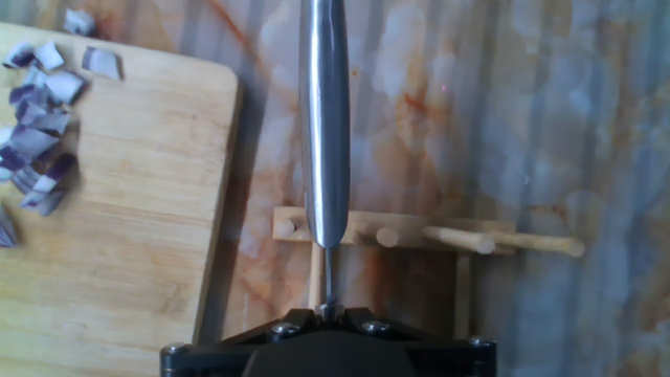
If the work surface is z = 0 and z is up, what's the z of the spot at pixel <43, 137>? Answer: 0.031 meters
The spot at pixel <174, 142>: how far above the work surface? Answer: 0.017 meters
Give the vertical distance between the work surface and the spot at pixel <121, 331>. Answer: 0.016 meters
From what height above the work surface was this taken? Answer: 0.311 meters
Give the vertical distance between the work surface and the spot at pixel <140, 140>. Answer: 0.018 meters
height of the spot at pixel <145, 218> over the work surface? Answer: 0.017 meters
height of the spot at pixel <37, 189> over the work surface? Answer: 0.030 meters
